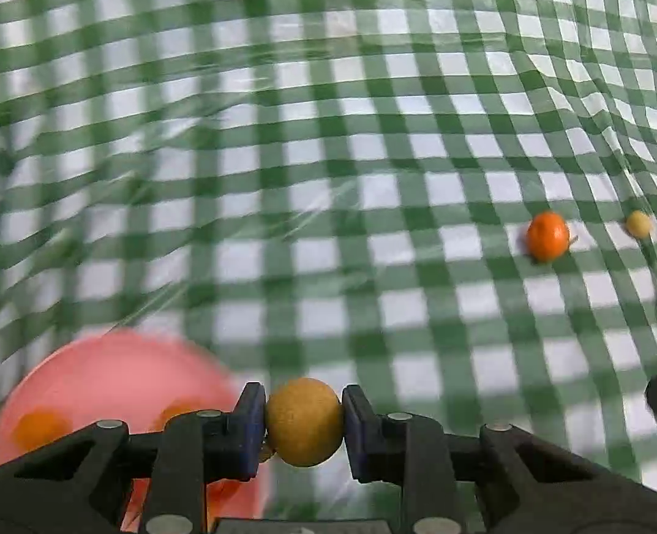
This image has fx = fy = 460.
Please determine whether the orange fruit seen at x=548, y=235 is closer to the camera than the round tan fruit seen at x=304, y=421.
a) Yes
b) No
b)
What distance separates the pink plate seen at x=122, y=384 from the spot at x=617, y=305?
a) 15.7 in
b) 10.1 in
a)
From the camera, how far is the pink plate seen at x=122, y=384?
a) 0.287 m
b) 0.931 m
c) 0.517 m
a)
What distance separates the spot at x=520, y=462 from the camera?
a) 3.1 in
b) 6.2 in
a)
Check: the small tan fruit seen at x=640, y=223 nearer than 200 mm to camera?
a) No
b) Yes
a)
